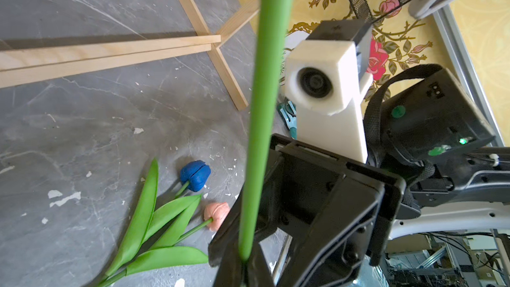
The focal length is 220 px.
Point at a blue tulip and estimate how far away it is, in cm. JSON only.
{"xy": [195, 173], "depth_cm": 28.8}
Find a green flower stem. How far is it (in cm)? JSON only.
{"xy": [105, 283], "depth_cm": 19.7}
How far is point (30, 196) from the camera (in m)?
0.182
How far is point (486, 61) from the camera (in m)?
0.504
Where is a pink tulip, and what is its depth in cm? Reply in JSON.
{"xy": [217, 210], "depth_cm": 29.8}
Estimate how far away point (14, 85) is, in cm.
19.6
